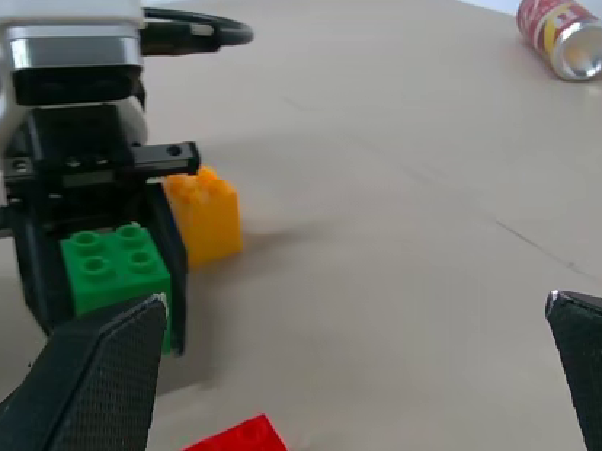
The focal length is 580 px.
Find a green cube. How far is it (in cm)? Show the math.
Position in the image: (117, 265)
Opposite edges: (73, 299), (168, 286)
Apparent size = √((168 - 73)² + (299 - 286)²) = 96 px
True size ≈ 3.1 cm
Distance from the camera = focal length × true size / apparent size = 580 × 3.1 / 96 = 18.7 cm
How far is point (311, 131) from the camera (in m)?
0.438
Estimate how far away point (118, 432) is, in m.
0.076
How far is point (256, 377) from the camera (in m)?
0.240
